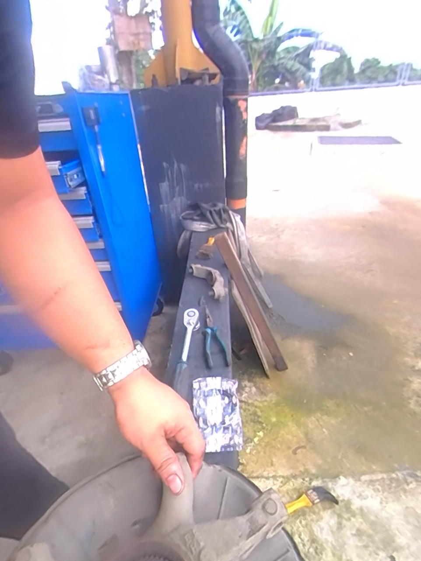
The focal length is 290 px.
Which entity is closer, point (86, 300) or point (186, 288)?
point (86, 300)

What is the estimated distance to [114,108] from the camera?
96.0 centimetres

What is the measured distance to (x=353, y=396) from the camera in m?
1.113

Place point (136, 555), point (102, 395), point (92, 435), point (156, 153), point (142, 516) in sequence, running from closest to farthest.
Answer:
point (136, 555) → point (142, 516) → point (92, 435) → point (102, 395) → point (156, 153)

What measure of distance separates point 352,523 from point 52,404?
1025 mm

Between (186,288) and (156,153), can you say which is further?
(156,153)

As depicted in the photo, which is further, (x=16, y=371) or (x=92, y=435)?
(x=16, y=371)

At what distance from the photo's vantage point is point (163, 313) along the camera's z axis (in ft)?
4.954

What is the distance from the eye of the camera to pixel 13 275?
0.309m

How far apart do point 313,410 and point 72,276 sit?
40.09 inches

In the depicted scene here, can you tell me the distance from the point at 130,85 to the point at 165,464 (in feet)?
3.883

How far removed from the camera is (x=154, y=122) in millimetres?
1168

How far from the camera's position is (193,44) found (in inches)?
44.99

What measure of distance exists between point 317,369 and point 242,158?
1004 mm

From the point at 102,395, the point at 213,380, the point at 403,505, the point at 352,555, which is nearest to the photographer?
the point at 213,380

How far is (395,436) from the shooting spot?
97.0 centimetres

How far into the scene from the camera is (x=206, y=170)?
122.0 cm

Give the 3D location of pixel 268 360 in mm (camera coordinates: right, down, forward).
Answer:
(235, 324, 1178)

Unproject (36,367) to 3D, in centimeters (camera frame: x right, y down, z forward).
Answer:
(-73.9, 37.0, 123.9)

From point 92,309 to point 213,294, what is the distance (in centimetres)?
48.4

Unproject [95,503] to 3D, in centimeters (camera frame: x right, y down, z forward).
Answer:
(-13.1, 25.2, 33.1)

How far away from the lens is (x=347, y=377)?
1.180 metres

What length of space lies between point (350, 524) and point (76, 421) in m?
0.890
